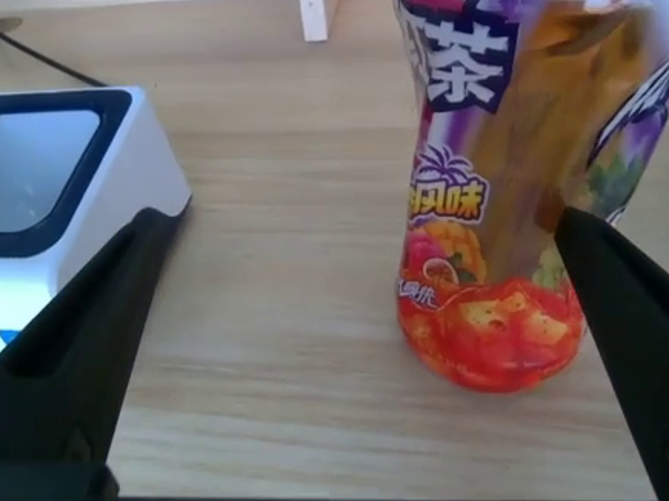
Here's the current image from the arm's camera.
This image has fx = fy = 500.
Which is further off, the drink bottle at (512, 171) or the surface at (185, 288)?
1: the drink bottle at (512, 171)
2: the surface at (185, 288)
2

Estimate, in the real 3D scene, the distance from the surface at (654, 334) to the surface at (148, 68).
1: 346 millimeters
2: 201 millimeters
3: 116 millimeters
1

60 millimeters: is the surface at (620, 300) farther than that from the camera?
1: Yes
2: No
1

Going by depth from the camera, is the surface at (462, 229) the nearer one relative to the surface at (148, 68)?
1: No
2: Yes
2

